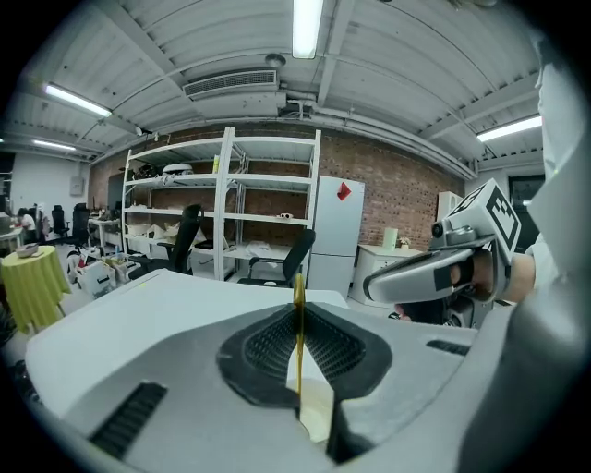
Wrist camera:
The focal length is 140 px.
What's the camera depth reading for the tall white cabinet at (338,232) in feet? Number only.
5.0
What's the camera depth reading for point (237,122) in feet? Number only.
6.1
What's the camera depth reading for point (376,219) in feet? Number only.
7.1
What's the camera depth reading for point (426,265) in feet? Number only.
0.3
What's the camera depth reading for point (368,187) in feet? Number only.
6.8
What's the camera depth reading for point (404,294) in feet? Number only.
0.3
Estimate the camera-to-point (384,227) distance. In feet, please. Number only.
7.2
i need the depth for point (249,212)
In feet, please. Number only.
6.7
